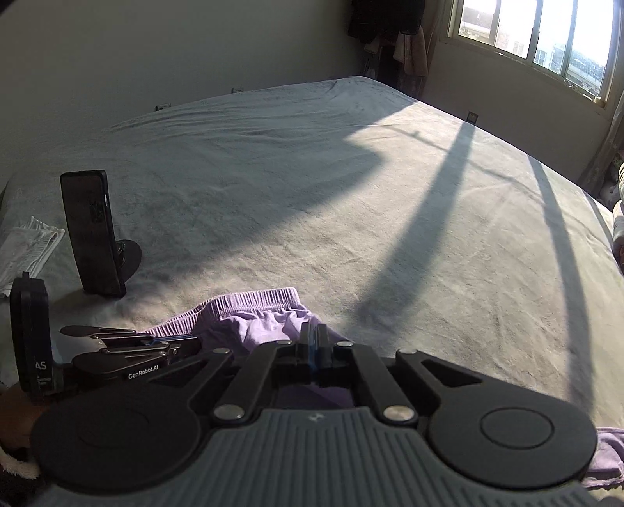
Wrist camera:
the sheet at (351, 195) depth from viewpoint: 0.51 metres.
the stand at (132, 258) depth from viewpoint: 0.35 metres.
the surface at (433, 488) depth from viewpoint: 0.04 metres.
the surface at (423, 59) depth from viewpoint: 1.76 metres.
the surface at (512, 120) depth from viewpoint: 1.63 metres.
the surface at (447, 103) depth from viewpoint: 1.91 metres.
